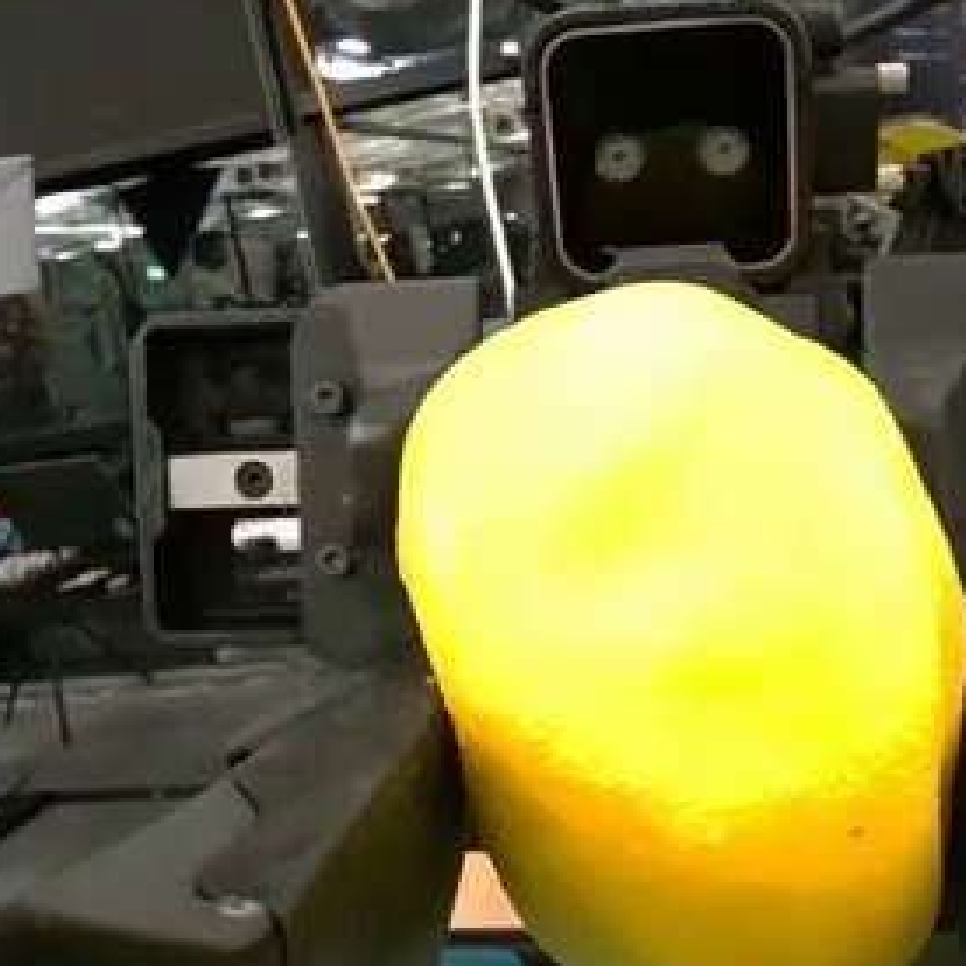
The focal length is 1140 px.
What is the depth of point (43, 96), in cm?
279.5
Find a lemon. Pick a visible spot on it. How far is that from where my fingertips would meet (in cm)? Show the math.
Where the fingertips would meet: at (709, 683), depth ≈ 11.0 cm
Lemon: at (680, 652), depth ≈ 7.8 cm
Ahead = object depth - fingertip depth = 7.8 - 11.0 = -3.2 cm
Right of the fingertips ≈ -0.5 cm
Down from the fingertips ≈ -0.8 cm
Straight-line distance = √(ahead² + right² + down²) = √((-3.2)² + (-0.5)² + (-0.8)²) = 3.3 cm
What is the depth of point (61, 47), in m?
2.763
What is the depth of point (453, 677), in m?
0.088
